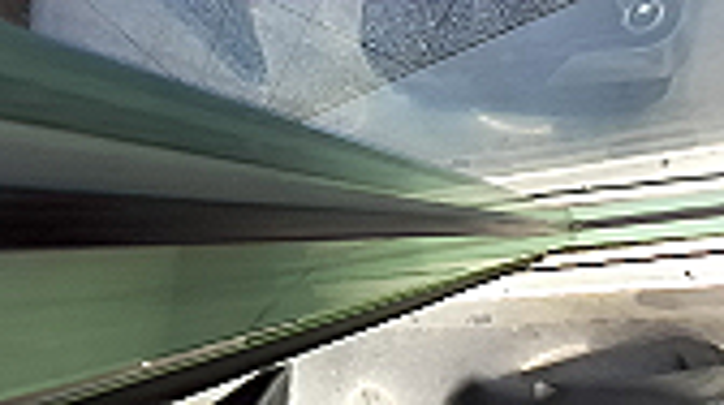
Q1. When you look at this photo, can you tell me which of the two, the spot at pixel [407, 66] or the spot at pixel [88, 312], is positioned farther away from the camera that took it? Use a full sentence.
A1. Of the spot at pixel [407, 66] and the spot at pixel [88, 312], the camera is farther from the spot at pixel [407, 66].

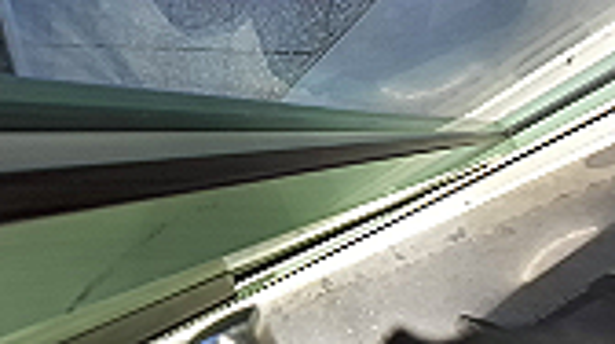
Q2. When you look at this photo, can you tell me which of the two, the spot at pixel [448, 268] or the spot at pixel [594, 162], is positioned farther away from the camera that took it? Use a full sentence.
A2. Of the spot at pixel [448, 268] and the spot at pixel [594, 162], the camera is farther from the spot at pixel [448, 268].

